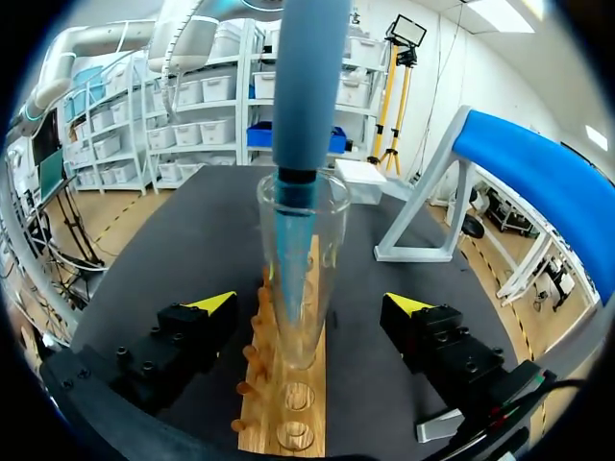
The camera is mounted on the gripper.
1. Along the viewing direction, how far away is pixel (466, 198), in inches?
9.8 in
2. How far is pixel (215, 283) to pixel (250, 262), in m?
0.064 m
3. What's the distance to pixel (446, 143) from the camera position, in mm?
208 mm
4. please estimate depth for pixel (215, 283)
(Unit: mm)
253 mm
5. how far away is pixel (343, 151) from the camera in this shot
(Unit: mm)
1627 mm
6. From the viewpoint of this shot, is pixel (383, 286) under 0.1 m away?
No
